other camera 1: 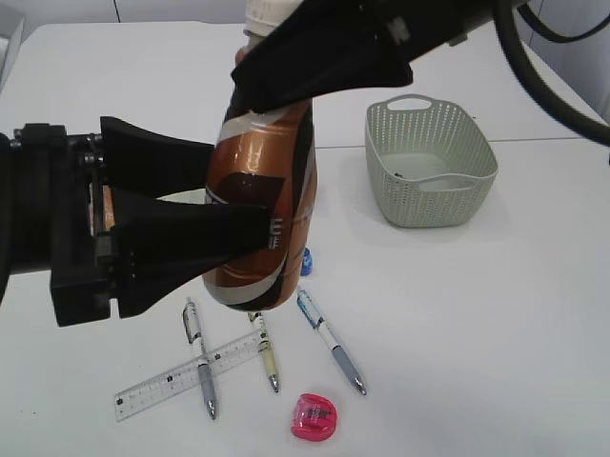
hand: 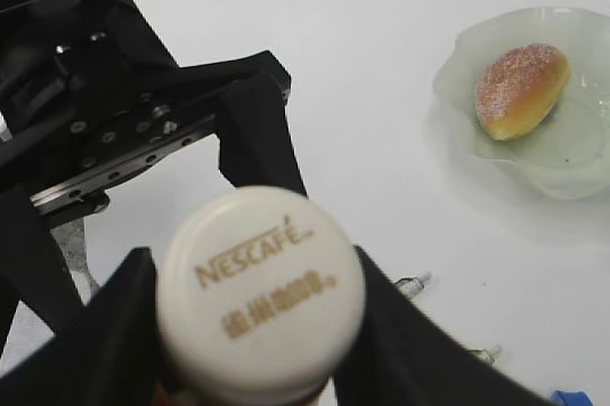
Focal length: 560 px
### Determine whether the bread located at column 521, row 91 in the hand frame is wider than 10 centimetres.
No

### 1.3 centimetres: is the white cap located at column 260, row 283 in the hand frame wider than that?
Yes

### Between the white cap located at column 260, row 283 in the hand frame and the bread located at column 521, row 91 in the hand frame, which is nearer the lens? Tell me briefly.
Closer: the white cap

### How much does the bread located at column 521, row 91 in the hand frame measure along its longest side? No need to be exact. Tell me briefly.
11 centimetres, roughly.

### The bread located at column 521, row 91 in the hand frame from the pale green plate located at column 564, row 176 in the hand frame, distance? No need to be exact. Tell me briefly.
It's about 9 centimetres.

